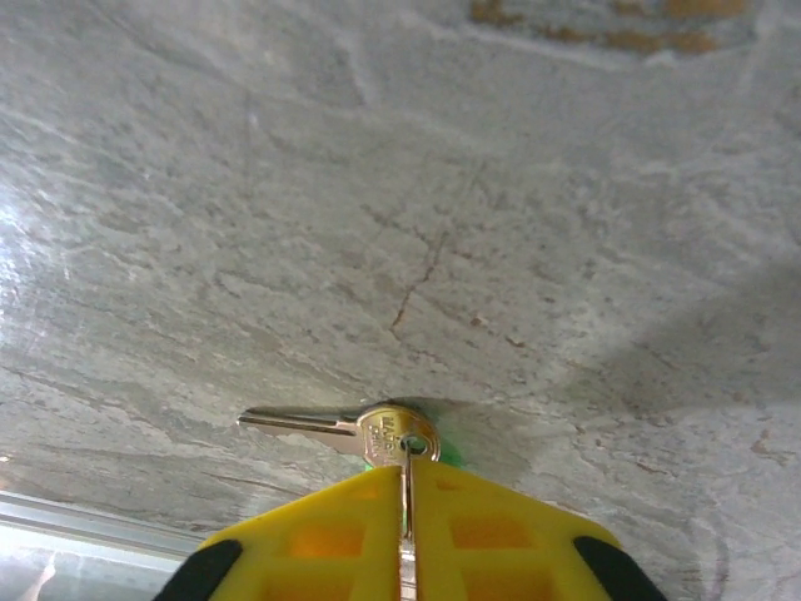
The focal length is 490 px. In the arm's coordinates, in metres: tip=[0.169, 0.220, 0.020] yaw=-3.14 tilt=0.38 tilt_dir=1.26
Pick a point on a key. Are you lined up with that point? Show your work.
Key: at (384, 431)
Where the gripper would land: (411, 450)
Offset right in the picture ≈ -0.005 m
Offset up in the picture ≈ 0.005 m
Picture right, in the arm's axes = (cos(yaw), sin(yaw)) = (cos(-3.14), sin(-3.14)) = (-1.000, -0.002)
Picture up, in the arm's axes = (-sin(yaw), cos(yaw)) = (0.002, -1.000)
Move = offset right × picture right + offset up × picture up = -0.005 × (-1.000, -0.002) + 0.005 × (0.002, -1.000) = (0.005, -0.005) m
Target = tip + move = (0.169, 0.220) + (0.005, -0.005) = (0.174, 0.215) m
Length of the move = √(0.005² + (-0.005)²) = 0.007 m
Lined up (within 0.02 m)? 0.007 < 0.02, so yes
